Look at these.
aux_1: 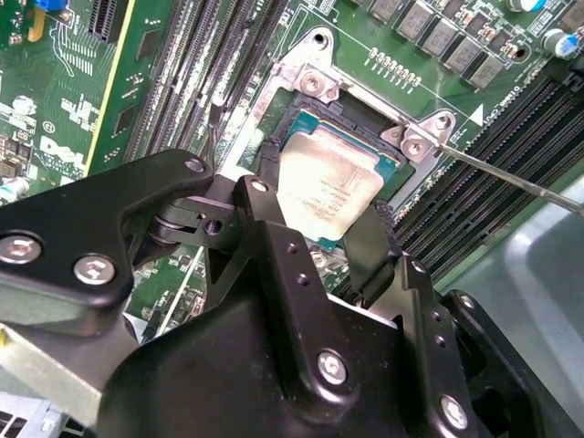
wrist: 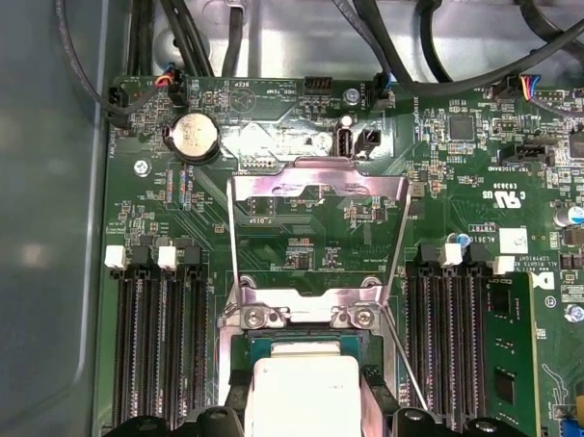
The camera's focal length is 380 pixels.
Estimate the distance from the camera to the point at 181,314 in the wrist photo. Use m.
0.161 meters
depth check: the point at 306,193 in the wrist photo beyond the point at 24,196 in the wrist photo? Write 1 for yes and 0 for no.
1
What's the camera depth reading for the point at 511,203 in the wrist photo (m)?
0.178 meters
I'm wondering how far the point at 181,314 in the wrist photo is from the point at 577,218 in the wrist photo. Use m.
0.177 meters
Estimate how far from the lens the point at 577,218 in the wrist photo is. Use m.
0.169 meters
